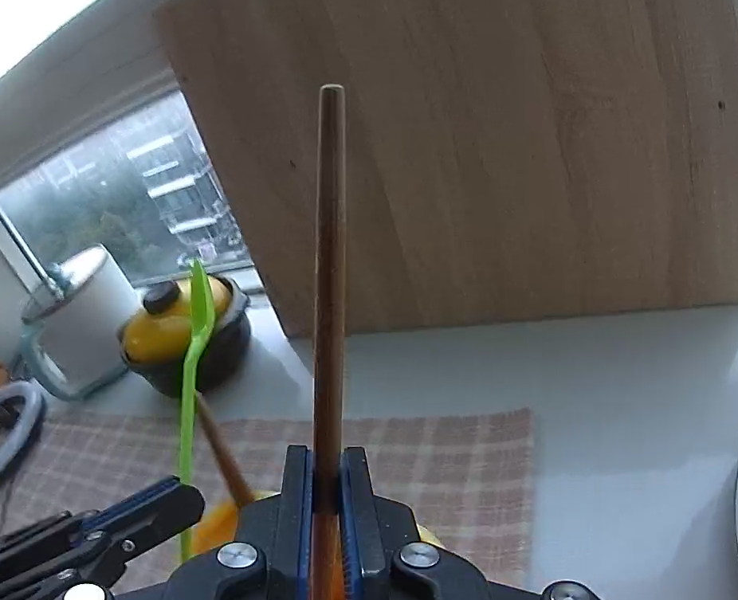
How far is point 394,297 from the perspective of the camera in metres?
0.522

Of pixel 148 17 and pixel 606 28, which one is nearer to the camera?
pixel 606 28

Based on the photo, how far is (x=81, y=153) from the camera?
64.5 centimetres

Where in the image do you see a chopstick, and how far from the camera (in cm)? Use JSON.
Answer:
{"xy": [329, 287], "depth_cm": 10.7}

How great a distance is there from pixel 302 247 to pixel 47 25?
1.545 ft

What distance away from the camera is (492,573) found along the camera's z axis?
301 mm

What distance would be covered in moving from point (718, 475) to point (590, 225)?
0.248m

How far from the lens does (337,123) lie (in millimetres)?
106

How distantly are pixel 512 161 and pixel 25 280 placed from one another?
0.901 meters

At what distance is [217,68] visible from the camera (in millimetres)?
420

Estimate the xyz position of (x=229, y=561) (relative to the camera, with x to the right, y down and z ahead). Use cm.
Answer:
(-2.3, 4.4, 7.2)

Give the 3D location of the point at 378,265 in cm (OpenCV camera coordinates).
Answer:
(1.0, -3.5, 50.6)

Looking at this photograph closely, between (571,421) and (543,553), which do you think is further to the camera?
(571,421)

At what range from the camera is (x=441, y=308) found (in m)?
0.516

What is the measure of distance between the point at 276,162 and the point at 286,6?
157 millimetres

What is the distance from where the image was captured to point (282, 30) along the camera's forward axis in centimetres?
38.8

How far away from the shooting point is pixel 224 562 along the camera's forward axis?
2.82 inches

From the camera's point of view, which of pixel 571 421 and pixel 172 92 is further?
pixel 172 92
